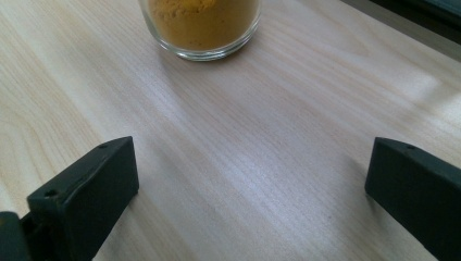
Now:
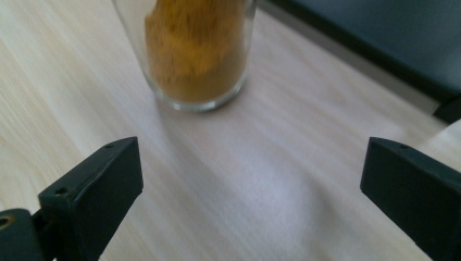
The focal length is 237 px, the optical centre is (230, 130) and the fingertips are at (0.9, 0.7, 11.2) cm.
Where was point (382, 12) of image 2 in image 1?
out of view
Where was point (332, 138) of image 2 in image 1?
[355, 89]
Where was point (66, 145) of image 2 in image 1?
[61, 99]
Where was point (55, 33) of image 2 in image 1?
out of view
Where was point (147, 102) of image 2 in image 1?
[149, 54]
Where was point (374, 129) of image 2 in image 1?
[403, 79]
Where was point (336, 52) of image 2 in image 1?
[356, 2]
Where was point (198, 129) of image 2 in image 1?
[206, 81]
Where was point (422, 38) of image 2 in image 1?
out of view
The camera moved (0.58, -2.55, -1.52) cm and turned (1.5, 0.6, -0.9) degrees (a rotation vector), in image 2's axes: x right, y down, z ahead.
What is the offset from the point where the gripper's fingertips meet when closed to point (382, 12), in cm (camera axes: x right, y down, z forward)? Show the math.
Same point in image 1: out of view, so can't triangulate
Depth by eye ≈ 19.8 cm
Right of the camera = (x − centre x) × depth ÷ focal length = (382 − 230) × 19.8 ÷ 237 = 12.7 cm
Down from the camera = (y − centre y) × depth ÷ focal length = (12 − 130) × 19.8 ÷ 237 = -9.9 cm
From the fingertips = (right, down, depth) − fingertips = (12.7, -9.9, 19.8) − (0.9, 0.7, 11.2) = (11.8, -10.6, 8.6) cm
Between the fingers? no
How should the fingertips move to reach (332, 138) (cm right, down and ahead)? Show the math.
Same point in image 1: (355, 89)
Lens distortion: small
Without the rotation = (355, 89) rotated by (-1.5, -0.6, 0.9) degrees = (352, 97)
Shift in y = 97 − 138 = -41 px
Pixels from centre = 97 − 130 = -33 px
Depth = (focal length × move down − pixels from centre × move ahead) ÷ shift = (237 × (-2.55) − (-33) × (-1.52)) ÷ (-41) = (-604.35 − 50.16) ÷ (-41) = -654.51 ÷ (-41) = 16.0 cm
Right of the camera = (x − centre x) × depth ÷ focal length = (332 − 230) × 16.0 ÷ 237 = 6.9 cm
Down from the camera = (y − centre y) × depth ÷ focal length = (138 − 130) × 16.0 ÷ 237 = 0.5 cm
From the fingertips = (right, down, depth) − fingertips = (6.9, 0.5, 16.0) − (0.9, 0.7, 11.2) = (6.0, -0.2, 4.8) cm
Between the fingers? no
